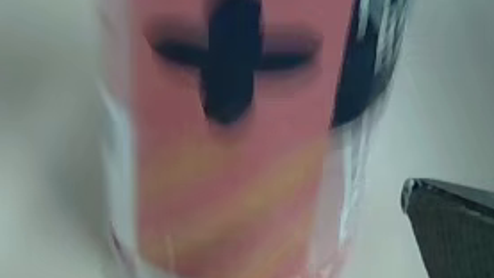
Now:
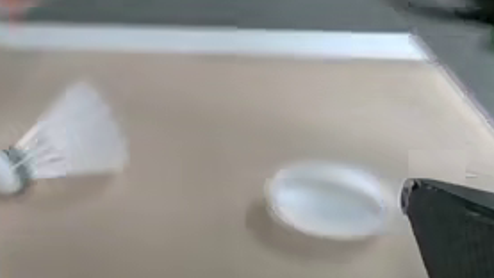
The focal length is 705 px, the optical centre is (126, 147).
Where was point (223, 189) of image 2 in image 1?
out of view
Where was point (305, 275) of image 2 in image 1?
out of view
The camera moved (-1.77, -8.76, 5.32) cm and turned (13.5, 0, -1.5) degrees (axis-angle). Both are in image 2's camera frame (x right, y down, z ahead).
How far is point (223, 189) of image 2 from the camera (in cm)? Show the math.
In image 1: out of view, so can't triangulate
Depth by eye ≈ 40.5 cm
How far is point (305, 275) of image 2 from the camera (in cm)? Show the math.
In image 1: out of view, so can't triangulate
Depth by eye ≈ 32.9 cm
